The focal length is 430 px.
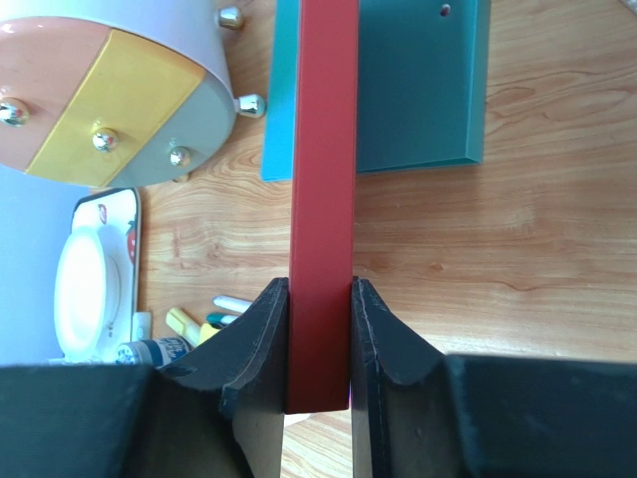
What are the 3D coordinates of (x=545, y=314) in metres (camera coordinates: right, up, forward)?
(0.140, -0.046, 0.262)

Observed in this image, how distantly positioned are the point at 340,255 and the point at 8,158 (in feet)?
1.39

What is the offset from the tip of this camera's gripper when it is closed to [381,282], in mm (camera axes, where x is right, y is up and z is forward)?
(52, -18, 194)

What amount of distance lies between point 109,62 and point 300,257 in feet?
0.95

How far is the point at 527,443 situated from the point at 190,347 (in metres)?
0.53

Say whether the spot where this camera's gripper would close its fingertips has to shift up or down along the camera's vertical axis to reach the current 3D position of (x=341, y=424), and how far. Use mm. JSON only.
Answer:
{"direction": "down", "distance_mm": 139}

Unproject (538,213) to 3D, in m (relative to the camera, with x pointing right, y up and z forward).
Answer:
(0.139, 0.016, 0.269)

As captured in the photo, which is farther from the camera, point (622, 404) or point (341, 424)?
point (341, 424)

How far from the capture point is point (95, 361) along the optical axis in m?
0.67

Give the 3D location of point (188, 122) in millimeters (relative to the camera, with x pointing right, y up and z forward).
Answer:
(-127, 113, 414)

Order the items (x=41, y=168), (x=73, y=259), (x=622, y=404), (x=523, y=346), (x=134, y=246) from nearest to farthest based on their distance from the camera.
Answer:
1. (x=622, y=404)
2. (x=523, y=346)
3. (x=41, y=168)
4. (x=134, y=246)
5. (x=73, y=259)

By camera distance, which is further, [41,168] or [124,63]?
[41,168]

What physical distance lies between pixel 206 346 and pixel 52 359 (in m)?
0.87

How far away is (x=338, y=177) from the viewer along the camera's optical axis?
0.426 feet

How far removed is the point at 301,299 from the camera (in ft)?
0.41

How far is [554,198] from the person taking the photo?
0.26 metres

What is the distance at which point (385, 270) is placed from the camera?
342 millimetres

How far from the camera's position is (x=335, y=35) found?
13.5cm

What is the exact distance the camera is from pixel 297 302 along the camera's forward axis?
4.89 inches

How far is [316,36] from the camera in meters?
0.14

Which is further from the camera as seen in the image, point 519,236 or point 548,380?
point 519,236

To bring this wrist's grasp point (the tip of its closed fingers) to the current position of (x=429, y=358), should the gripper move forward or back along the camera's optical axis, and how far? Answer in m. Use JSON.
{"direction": "back", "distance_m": 0.072}

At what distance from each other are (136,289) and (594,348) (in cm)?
56.0

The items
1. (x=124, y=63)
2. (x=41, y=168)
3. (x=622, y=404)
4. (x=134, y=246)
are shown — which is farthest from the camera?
(x=134, y=246)

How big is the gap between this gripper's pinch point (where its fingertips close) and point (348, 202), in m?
0.04

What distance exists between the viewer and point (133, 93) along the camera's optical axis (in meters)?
0.36

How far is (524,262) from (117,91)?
1.112ft
